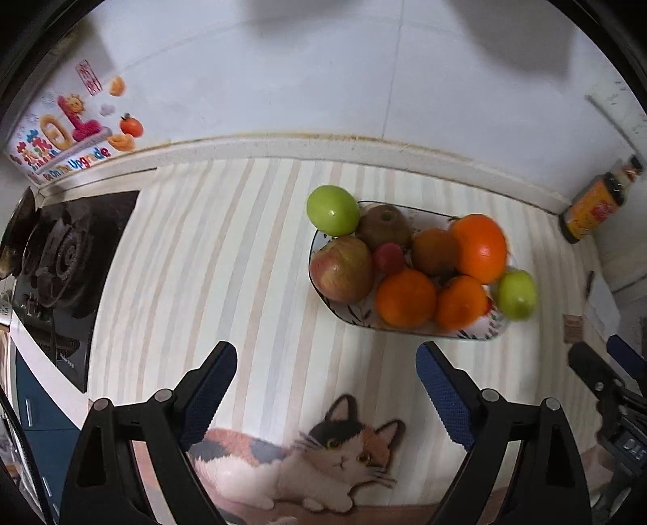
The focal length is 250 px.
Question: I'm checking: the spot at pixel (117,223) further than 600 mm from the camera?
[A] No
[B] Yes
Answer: [A] No

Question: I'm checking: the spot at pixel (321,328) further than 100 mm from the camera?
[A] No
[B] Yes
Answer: [B] Yes

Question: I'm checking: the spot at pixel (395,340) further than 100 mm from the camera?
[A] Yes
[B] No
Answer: [A] Yes

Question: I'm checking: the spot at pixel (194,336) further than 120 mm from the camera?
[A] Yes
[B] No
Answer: [A] Yes

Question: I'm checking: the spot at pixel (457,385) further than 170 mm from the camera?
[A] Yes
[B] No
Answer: [B] No

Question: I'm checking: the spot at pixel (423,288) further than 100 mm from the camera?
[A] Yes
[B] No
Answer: [A] Yes

